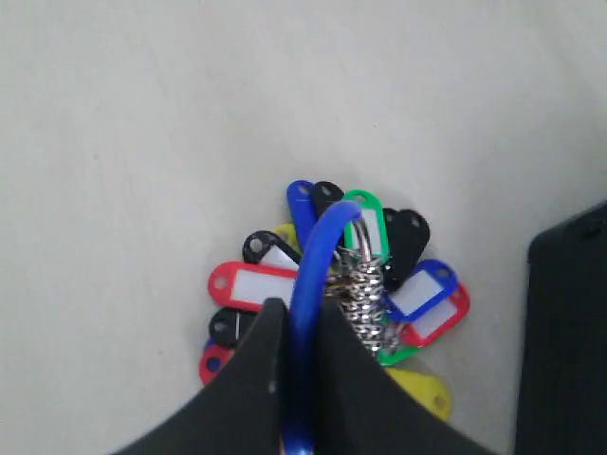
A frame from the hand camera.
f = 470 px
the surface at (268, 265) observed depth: 22.0 centimetres
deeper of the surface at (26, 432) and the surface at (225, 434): the surface at (26, 432)
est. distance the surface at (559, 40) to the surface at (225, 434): 37.3 centimetres
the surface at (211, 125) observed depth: 25.4 centimetres
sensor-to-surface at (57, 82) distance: 24.3 centimetres
